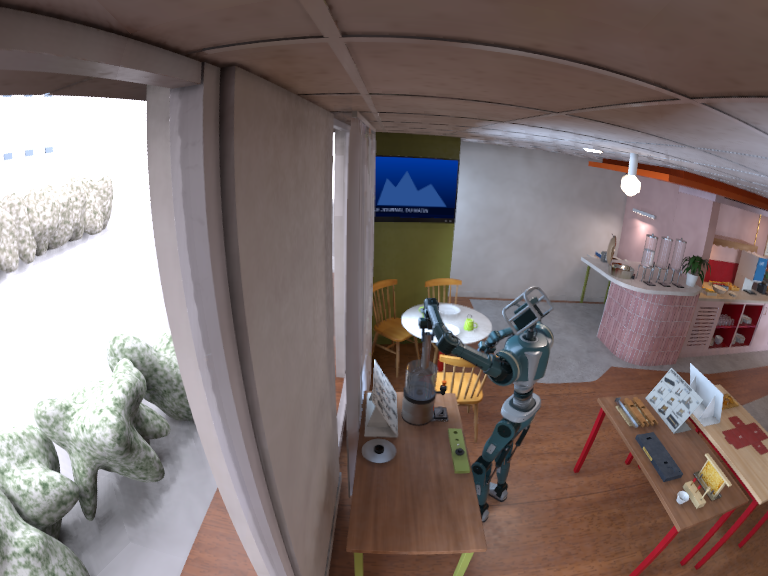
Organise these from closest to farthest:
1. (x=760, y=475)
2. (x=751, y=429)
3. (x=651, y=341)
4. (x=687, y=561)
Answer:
(x=760, y=475), (x=687, y=561), (x=751, y=429), (x=651, y=341)

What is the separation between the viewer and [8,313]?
4366 mm

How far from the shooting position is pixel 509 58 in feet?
1.617

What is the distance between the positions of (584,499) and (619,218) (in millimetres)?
4838

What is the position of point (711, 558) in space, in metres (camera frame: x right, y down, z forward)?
(2.365, 1.953, 1.451)

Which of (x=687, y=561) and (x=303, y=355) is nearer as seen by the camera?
(x=303, y=355)

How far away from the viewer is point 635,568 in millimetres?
1605

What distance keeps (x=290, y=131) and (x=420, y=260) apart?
10.677 ft

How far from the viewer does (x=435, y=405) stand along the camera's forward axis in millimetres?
2329

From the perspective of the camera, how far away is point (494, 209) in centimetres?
544.2

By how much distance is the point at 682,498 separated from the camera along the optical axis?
137.2 cm

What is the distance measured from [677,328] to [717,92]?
15.607ft

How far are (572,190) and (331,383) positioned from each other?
503.4 centimetres

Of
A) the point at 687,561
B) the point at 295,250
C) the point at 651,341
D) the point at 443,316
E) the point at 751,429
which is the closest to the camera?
the point at 295,250

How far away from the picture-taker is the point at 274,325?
0.944 meters

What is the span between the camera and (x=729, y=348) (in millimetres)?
4051

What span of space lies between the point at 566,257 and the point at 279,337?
575.5 centimetres

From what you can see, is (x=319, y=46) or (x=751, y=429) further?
(x=751, y=429)

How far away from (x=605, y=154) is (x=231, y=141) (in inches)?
138.95

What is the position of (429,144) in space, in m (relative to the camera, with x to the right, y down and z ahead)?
(0.471, -1.487, 3.689)

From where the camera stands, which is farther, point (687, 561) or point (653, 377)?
point (653, 377)

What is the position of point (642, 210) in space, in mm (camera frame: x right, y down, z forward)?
(4040, -1211, 4836)

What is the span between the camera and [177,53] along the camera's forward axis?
0.434 m
